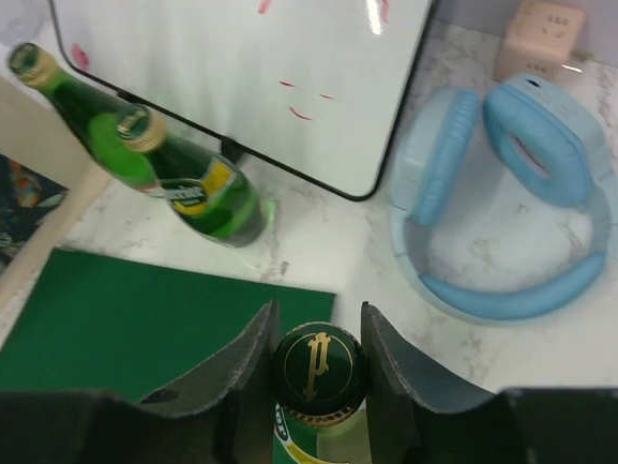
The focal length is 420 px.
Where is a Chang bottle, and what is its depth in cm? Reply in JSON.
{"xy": [85, 107], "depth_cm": 32.7}
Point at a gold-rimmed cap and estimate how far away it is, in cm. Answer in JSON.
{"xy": [32, 64], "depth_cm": 28.3}
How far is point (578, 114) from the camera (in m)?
0.309
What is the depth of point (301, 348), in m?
0.117
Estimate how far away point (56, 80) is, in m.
0.299
